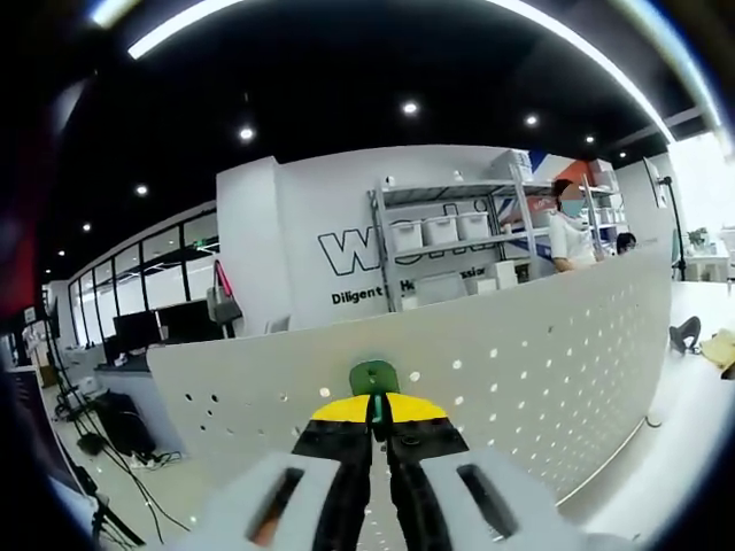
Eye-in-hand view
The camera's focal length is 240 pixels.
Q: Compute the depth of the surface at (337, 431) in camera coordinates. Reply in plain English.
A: The surface at (337, 431) is at a depth of 7 cm.
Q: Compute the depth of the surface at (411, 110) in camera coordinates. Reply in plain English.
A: The surface at (411, 110) is at a depth of 205 cm.
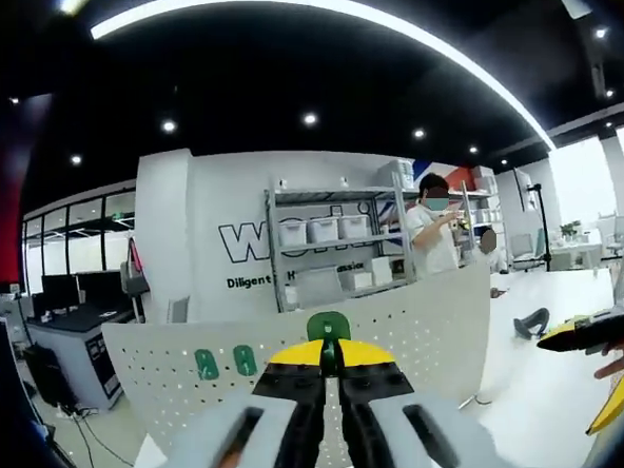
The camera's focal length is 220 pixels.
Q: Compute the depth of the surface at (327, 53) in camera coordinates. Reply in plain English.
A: The surface at (327, 53) is at a depth of 174 cm.
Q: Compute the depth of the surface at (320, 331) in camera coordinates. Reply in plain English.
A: The surface at (320, 331) is at a depth of 12 cm.
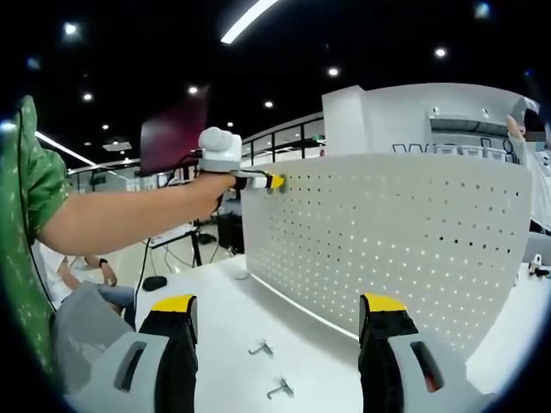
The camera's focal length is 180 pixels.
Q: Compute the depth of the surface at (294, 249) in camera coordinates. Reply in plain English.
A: The surface at (294, 249) is at a depth of 42 cm.
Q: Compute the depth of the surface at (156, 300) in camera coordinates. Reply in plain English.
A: The surface at (156, 300) is at a depth of 42 cm.
